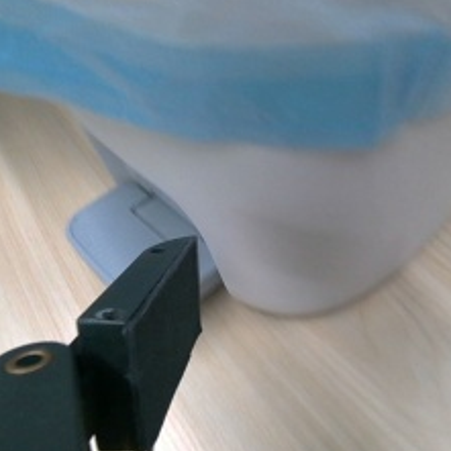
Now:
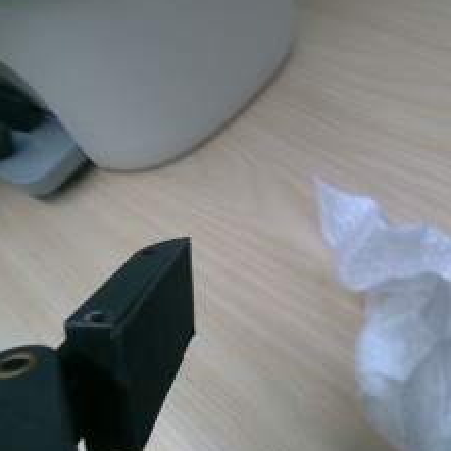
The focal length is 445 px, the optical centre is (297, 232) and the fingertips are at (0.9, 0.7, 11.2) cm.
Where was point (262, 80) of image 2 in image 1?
[446, 214]
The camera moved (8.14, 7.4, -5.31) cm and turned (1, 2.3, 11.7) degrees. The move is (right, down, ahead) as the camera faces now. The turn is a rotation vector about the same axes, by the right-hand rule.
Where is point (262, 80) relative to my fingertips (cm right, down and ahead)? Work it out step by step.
In image 1: (446, 214)
Lens distortion: small
With the camera's turn undone = (446, 214) rotated by (-1, -2.3, -11.7) degrees = (421, 194)
Shift in x = 421 - 262 = 159 px
Pixels from centre = 421 - 297 = 124 px
Depth = (focal length * move right - pixels from centre * move ahead) / shift = (445 * 8.14 - 124 * (-5.31)) / 159 = (3622.3 - (-658.44)) / 159 = 4280.74 / 159 = 26.9 cm
Right of the camera = (x - centre x) * depth / focal length = (262 - 297) * 26.9 / 445 = -2.1 cm
Down from the camera = (y - centre y) * depth / focal length = (80 - 232) * 26.9 / 445 = -9.2 cm
Offset = (right, down, depth) - fingertips = (-2.1, -9.2, 26.9) - (0.9, 0.7, 11.2) = (-3.0, -9.9, 15.7) cm
Between the fingers? no
